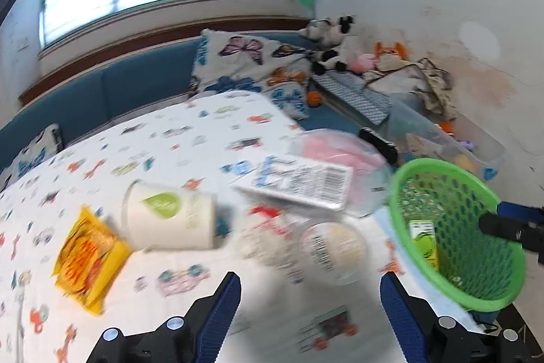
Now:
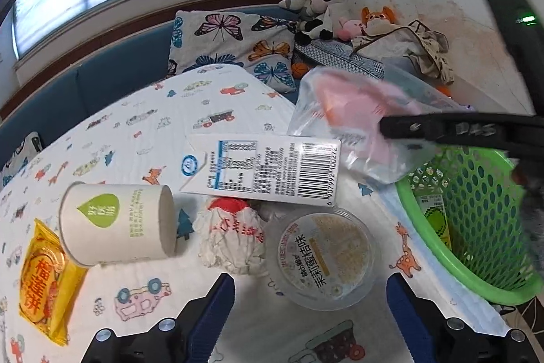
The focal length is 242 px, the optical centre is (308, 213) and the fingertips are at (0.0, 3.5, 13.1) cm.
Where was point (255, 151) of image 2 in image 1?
[294, 166]
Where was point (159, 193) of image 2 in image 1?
[210, 198]
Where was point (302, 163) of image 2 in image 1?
[325, 178]
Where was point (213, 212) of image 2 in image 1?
[255, 216]
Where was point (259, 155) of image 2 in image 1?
[297, 169]
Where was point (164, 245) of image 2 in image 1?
[209, 239]
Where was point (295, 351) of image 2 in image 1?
[304, 325]
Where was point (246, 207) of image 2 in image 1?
[281, 214]
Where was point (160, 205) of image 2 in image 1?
[211, 208]
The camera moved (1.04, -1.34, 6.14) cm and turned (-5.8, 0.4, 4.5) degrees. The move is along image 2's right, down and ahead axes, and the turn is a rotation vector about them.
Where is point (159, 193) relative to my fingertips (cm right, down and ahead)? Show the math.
Match in image 1: (210, 198)
Lens distortion: too large to triangulate
Estimated depth ≈ 13.7 cm
Right of the camera ≈ -9.8 cm
Down from the camera ≈ -1.3 cm
From the fingertips = (right, down, depth) − fingertips = (-9.8, -1.3, 13.7) − (0.0, 3.5, 13.1) = (-9.8, -4.8, 0.6) cm
Would the fingertips close on that exact spot? no
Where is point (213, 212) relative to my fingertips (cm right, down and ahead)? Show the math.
Match in image 1: (255, 216)
Lens distortion: too large to triangulate
Estimated depth ≈ 13.6 cm
Right of the camera ≈ -5.7 cm
Down from the camera ≈ -0.1 cm
From the fingertips = (right, down, depth) − fingertips = (-5.7, -0.1, 13.6) − (0.0, 3.5, 13.1) = (-5.7, -3.6, 0.5) cm
Would the fingertips close on that exact spot? no
